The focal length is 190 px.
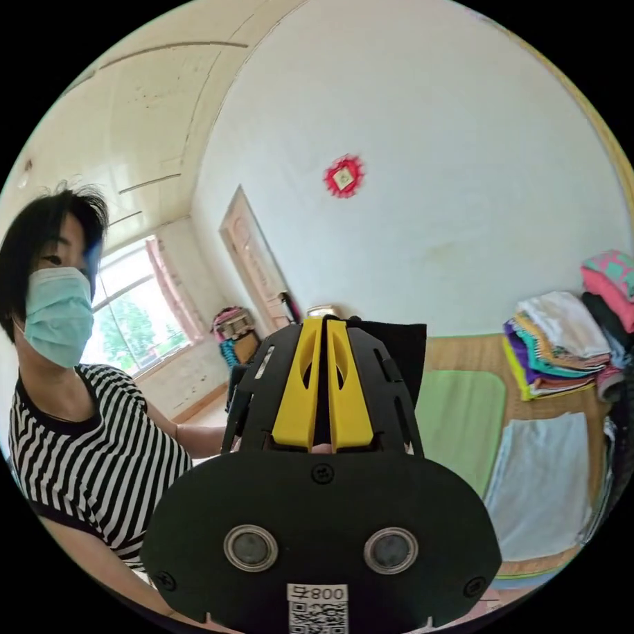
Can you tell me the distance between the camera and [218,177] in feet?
5.959

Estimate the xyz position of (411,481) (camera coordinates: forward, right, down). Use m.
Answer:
(0.039, 0.026, 0.046)

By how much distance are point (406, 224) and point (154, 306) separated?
3.757 metres

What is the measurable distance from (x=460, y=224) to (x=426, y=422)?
83.5 cm

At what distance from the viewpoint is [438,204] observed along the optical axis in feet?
2.279

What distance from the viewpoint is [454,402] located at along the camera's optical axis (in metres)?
0.561

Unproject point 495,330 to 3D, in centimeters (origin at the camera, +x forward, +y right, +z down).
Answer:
(72.0, 89.6, 6.0)

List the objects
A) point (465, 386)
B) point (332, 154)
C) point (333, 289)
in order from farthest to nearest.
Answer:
point (333, 289) > point (332, 154) > point (465, 386)

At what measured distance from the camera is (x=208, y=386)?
3.068 m

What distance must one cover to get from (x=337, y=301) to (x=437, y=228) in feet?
2.766

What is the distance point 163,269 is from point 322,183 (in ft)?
10.356

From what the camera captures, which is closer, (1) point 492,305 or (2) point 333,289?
(1) point 492,305

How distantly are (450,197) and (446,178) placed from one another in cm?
8.8

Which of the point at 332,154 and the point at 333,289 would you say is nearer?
the point at 332,154

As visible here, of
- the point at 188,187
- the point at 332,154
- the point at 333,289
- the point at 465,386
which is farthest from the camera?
the point at 188,187

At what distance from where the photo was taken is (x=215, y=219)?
228.5 centimetres

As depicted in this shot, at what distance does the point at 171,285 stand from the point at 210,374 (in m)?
1.705

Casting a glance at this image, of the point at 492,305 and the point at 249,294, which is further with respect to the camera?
the point at 249,294

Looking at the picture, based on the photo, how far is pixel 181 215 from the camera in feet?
9.086

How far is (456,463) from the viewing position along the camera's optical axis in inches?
14.40

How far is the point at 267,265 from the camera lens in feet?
6.281

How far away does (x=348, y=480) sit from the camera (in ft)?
0.134

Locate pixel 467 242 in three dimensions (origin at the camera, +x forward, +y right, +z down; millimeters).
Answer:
(680, 672, -341)
